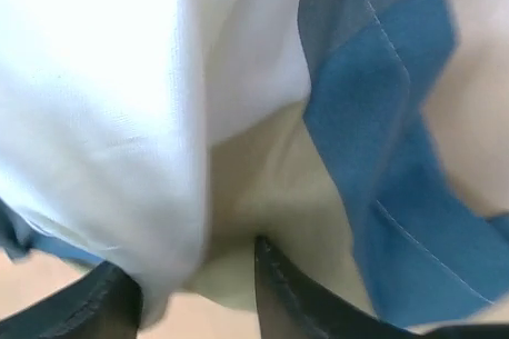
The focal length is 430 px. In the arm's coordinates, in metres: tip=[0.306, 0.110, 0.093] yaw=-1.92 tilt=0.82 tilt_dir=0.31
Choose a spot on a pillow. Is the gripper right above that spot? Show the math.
Pillow: at (57, 68)
Where the gripper would land: (199, 246)
Gap right in the picture ≈ 0.001 m
Gap up in the picture ≈ 0.059 m
Picture right, in the arm's axes = (cos(yaw), sin(yaw)) = (cos(-1.92), sin(-1.92)) = (-0.342, -0.940)
Picture up, in the arm's axes = (-sin(yaw), cos(yaw)) = (0.940, -0.342)
Move = gap right × picture right + gap up × picture up = 0.001 × (-0.342, -0.940) + 0.059 × (0.940, -0.342) = (0.055, -0.021) m
Target = tip + move = (0.306, 0.110) + (0.055, -0.021) = (0.361, 0.089) m
Distance to move = √(0.055² + (-0.021)²) = 0.059 m
Lined up (within 0.02 m)? 0.059 ≥ 0.02, so no
